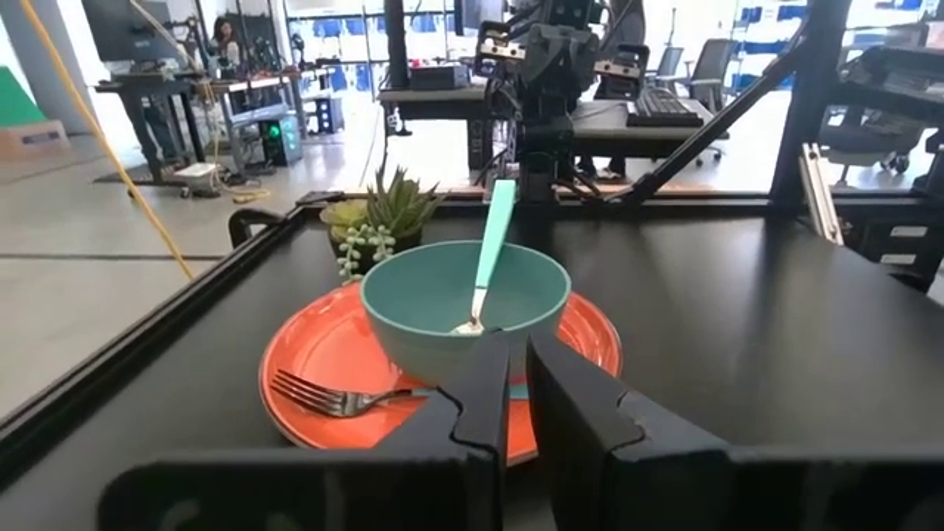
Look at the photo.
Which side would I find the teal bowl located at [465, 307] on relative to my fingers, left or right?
Left
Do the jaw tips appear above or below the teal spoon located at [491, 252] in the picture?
Below
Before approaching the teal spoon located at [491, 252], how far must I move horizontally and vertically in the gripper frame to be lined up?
Right by 0.2 cm, down by 6.7 cm
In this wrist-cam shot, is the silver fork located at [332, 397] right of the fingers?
No
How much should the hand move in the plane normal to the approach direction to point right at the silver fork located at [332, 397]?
Left by 10.9 cm, down by 13.8 cm
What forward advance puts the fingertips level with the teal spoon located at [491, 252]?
About 28.0 cm
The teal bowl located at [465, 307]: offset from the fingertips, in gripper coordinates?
Left by 2.0 cm, down by 11.7 cm, forward by 28.2 cm
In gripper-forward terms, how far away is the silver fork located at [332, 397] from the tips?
About 18.0 cm
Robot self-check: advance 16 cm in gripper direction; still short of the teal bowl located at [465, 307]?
Yes
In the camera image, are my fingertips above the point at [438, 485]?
Yes
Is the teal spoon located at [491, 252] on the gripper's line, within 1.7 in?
No
